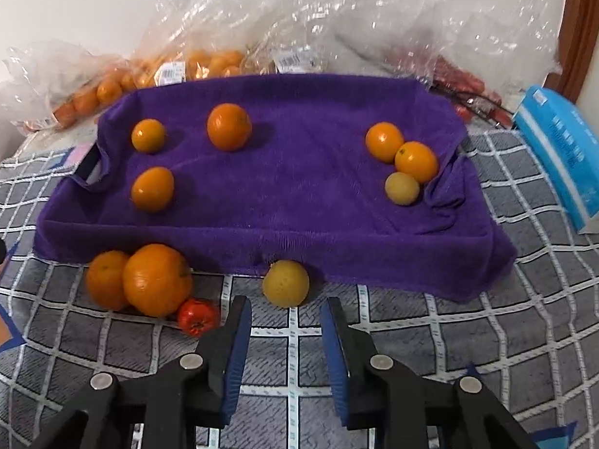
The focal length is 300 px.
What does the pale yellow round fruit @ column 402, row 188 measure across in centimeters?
2.6 cm

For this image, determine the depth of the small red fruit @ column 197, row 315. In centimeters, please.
15.7 cm

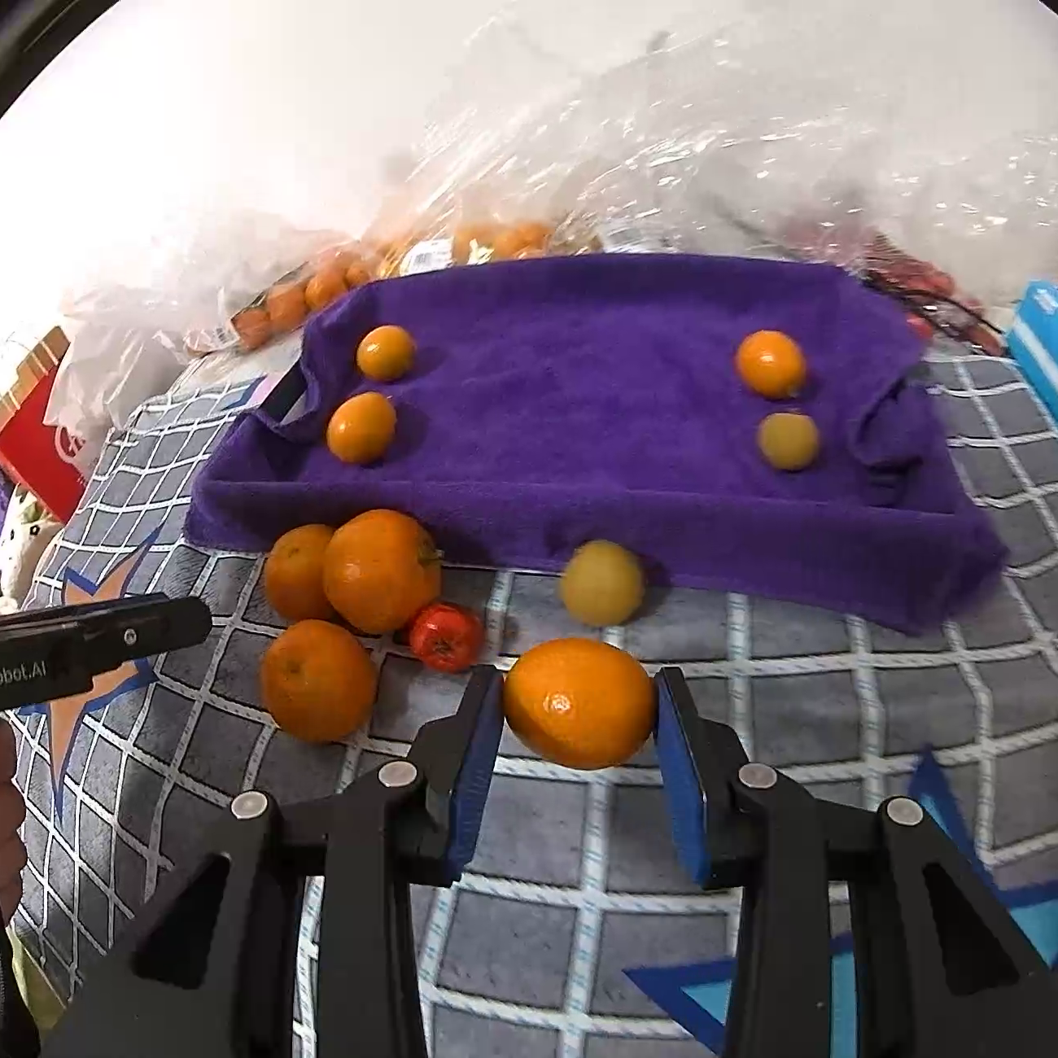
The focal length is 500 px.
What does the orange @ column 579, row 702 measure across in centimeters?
3.4 cm

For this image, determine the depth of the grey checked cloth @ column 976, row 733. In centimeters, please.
11.7 cm

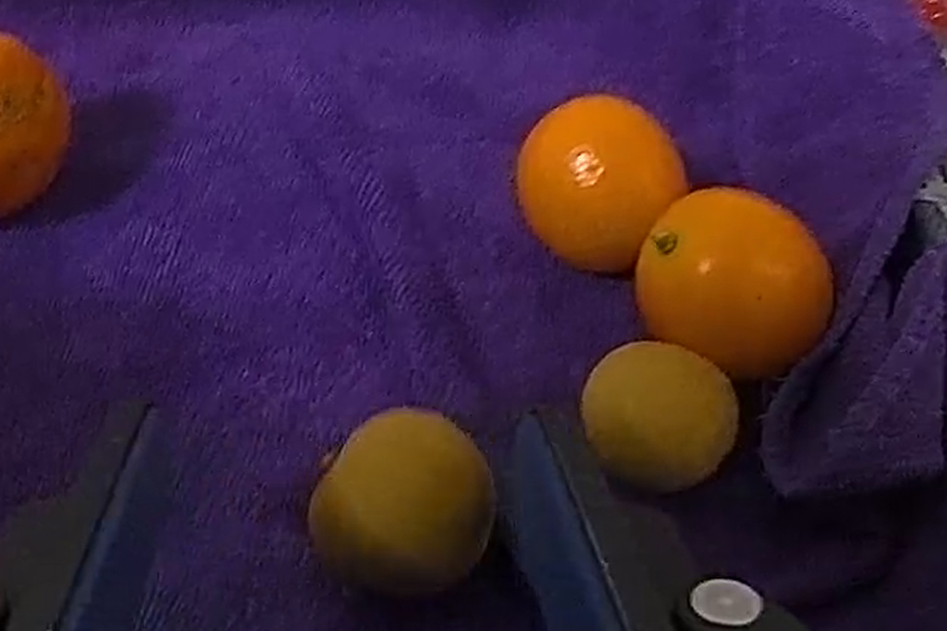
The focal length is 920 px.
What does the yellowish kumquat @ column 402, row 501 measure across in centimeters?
2.6 cm

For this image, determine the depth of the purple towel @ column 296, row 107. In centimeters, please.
21.5 cm

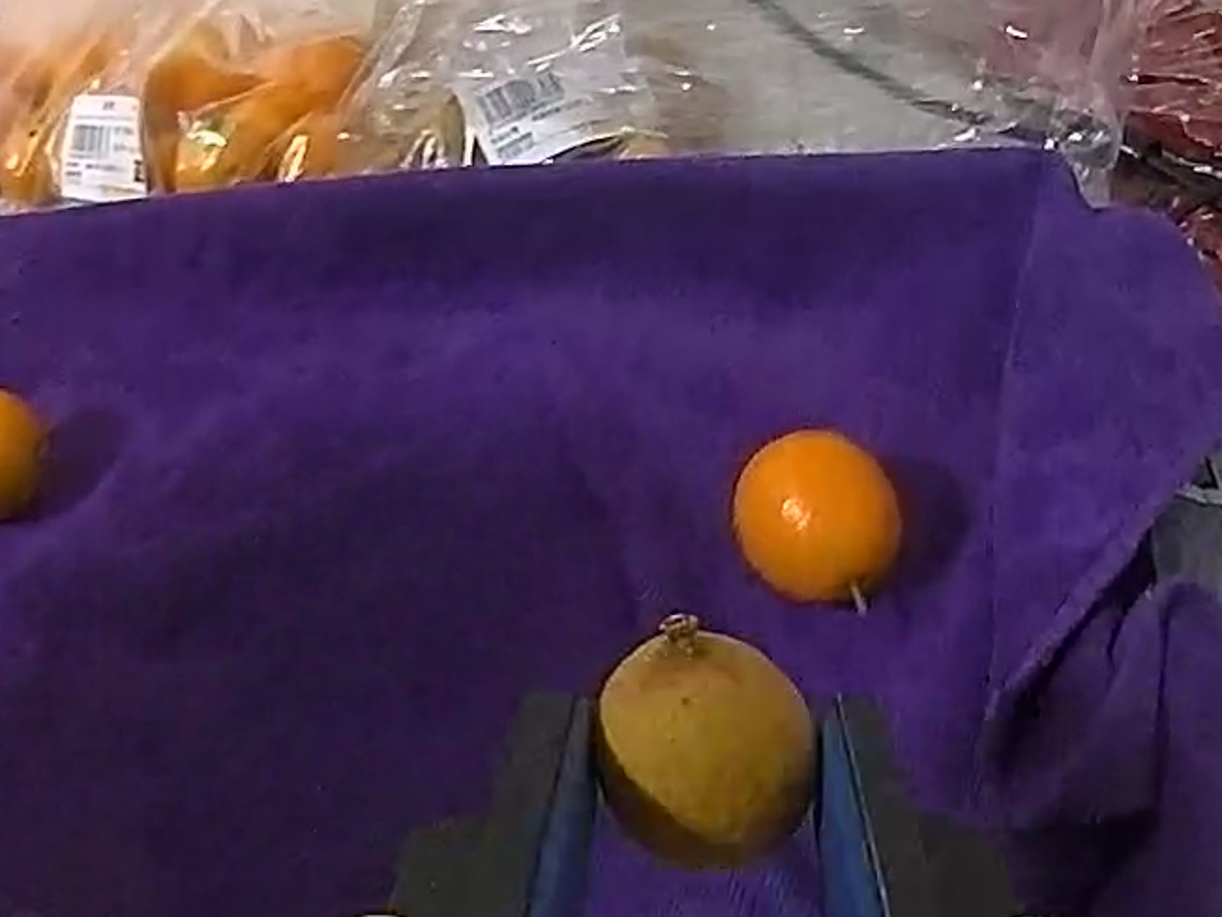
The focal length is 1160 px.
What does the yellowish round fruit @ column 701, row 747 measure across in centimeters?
2.4 cm

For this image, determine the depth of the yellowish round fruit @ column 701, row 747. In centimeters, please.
11.0 cm

